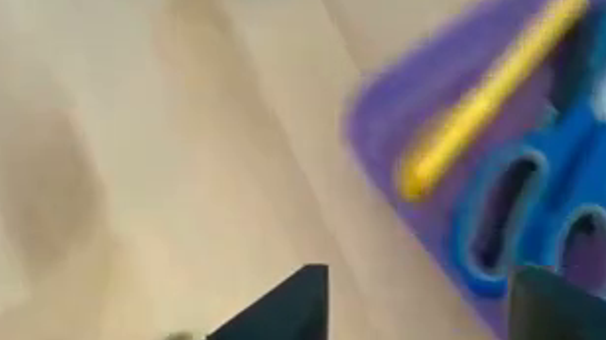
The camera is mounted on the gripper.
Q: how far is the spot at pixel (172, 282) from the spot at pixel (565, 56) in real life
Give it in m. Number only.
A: 0.218
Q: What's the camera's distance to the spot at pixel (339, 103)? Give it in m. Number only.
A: 0.322
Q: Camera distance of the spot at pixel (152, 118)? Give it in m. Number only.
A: 0.332
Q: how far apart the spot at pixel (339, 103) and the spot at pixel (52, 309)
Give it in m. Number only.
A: 0.170
